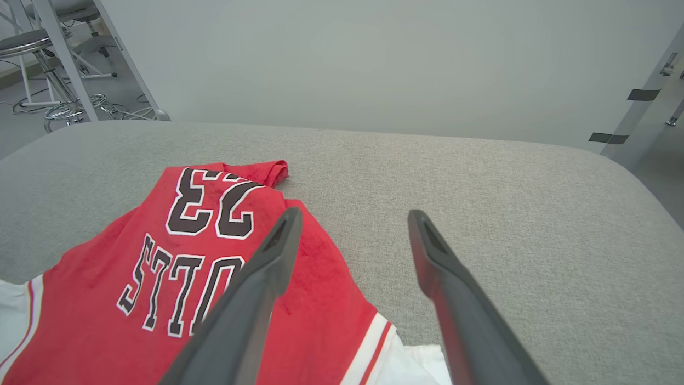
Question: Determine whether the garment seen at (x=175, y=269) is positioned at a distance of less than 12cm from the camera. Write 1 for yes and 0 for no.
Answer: 0

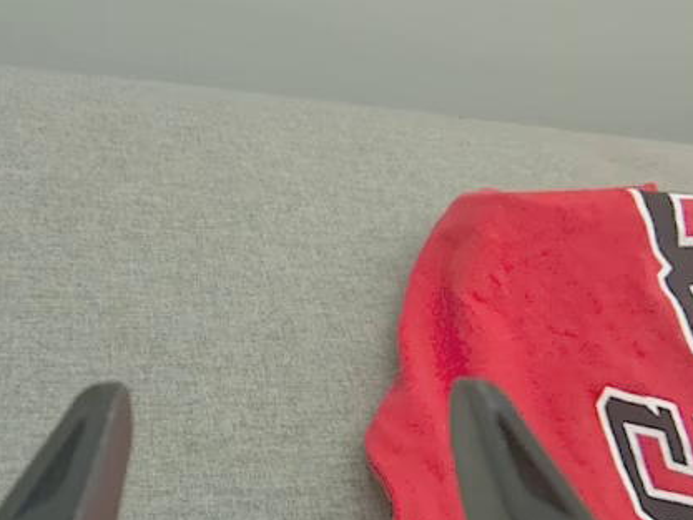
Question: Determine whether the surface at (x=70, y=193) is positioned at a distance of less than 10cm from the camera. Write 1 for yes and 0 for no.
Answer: 0

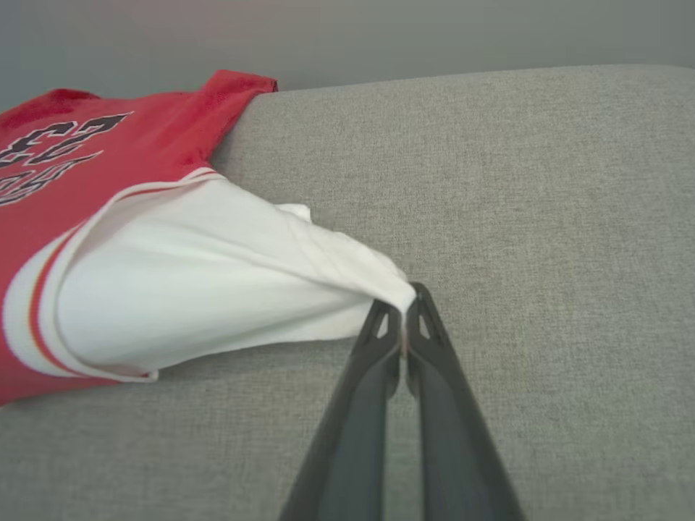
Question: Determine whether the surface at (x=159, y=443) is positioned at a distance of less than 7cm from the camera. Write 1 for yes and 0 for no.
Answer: 0

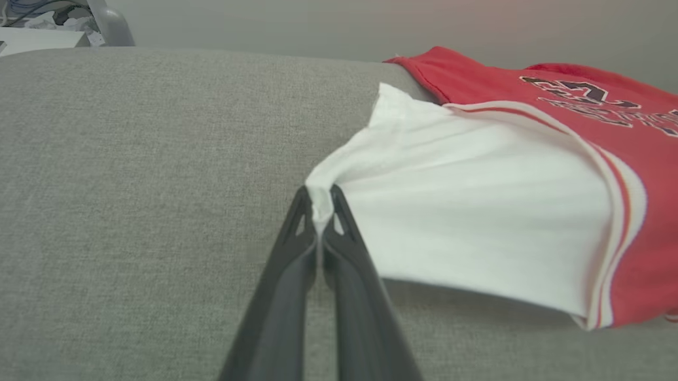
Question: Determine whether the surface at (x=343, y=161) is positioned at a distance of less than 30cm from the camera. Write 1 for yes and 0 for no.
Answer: 1

